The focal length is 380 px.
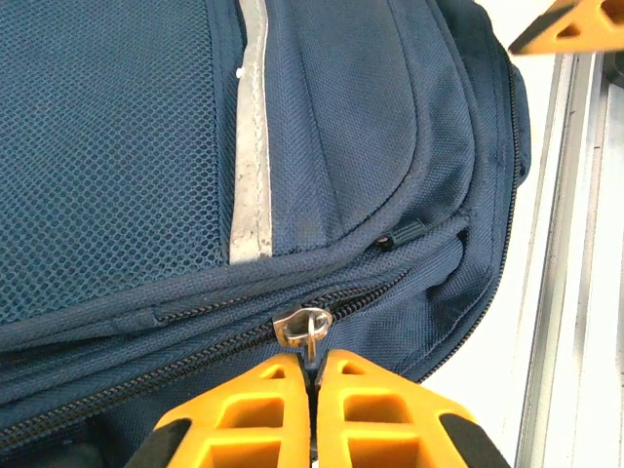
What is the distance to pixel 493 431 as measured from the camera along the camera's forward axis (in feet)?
0.686

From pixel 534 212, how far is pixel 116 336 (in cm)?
27.2

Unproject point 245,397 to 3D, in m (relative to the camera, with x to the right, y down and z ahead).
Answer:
(-0.012, 0.031, 0.071)

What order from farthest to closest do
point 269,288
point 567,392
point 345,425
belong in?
point 567,392 → point 269,288 → point 345,425

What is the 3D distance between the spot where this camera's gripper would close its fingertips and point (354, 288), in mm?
25

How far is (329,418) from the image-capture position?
0.205 ft

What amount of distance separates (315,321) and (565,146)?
0.976ft

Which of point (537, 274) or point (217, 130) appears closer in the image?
point (217, 130)

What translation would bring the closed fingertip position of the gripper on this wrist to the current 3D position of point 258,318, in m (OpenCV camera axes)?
(-0.015, -0.013, 0.004)

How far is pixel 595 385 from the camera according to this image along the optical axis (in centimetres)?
22.8

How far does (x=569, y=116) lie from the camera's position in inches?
11.96

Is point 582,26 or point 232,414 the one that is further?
point 582,26

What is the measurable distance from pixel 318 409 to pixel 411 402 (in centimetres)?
1.7

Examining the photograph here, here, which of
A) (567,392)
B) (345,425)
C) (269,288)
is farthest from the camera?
(567,392)

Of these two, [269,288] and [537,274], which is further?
[537,274]

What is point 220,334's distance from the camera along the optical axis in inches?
3.74

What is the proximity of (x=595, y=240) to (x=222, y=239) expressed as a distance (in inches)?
10.82

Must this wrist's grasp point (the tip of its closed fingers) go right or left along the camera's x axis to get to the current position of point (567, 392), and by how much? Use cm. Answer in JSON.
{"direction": "right", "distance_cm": 15.2}

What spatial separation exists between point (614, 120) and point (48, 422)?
396 mm

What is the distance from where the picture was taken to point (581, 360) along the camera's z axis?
0.763 ft

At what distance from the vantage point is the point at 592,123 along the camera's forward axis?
300mm

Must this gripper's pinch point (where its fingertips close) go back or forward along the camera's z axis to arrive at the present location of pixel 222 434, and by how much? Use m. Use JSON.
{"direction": "back", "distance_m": 0.034}

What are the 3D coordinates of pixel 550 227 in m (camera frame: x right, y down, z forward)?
(0.171, -0.005, 0.268)

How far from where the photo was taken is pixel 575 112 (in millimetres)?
305

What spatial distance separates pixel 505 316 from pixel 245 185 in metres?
0.202

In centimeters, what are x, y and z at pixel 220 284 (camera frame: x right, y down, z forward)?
(-2.1, 1.2, 9.1)

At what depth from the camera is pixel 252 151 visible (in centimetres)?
10.6
